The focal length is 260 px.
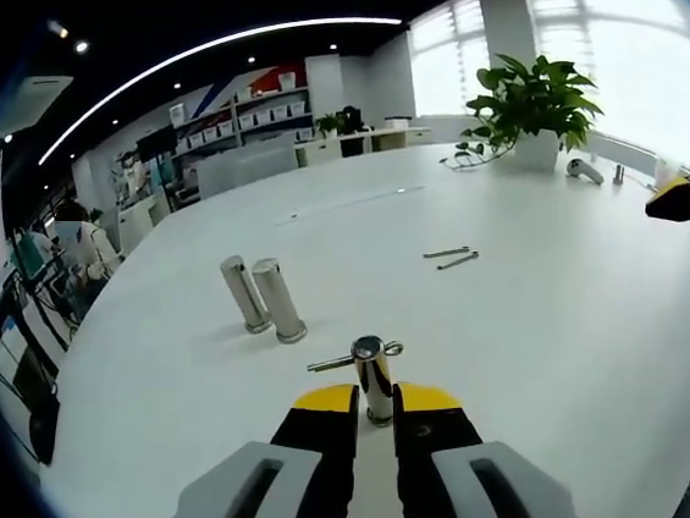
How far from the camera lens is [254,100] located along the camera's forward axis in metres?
4.076

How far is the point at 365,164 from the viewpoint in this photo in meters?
0.796

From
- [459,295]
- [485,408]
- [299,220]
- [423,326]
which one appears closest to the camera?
[485,408]

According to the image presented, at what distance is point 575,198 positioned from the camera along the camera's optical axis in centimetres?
35.9

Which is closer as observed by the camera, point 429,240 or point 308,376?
point 308,376

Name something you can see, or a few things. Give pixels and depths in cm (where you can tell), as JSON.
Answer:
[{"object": "metal pin", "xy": [375, 374], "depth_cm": 9.8}, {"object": "cotter pin", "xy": [330, 364]}, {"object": "table", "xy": [550, 340], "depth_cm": 13.7}]

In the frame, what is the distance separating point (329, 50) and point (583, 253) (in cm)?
580.3

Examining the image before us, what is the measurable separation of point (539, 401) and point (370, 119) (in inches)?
225.23

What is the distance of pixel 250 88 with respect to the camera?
13.316 feet

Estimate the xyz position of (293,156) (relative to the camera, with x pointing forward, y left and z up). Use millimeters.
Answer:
(999, 217, 420)

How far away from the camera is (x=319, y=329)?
0.655 ft

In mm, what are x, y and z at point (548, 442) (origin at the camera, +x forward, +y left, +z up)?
(79, -107, -99)

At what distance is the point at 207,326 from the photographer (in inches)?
8.90

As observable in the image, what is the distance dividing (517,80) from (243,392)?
0.869 meters

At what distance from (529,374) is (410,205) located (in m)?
0.324

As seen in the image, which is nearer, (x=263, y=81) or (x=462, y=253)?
(x=462, y=253)

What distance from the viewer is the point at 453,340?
163 millimetres

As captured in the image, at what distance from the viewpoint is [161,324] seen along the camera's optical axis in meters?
0.241
